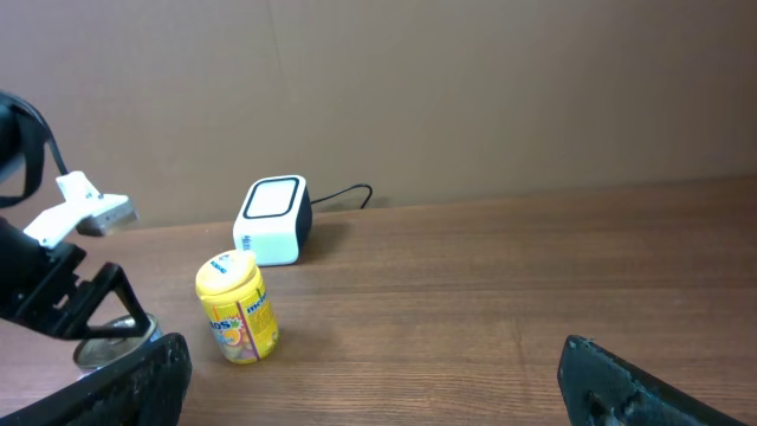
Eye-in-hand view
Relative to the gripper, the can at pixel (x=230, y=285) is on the left.
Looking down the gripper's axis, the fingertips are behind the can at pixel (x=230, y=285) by 19.8 cm.
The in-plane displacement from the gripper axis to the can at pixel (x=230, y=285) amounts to 12.5 cm left and 12.1 cm down.
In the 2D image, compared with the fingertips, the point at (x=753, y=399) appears lower.
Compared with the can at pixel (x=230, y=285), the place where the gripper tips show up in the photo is lower.
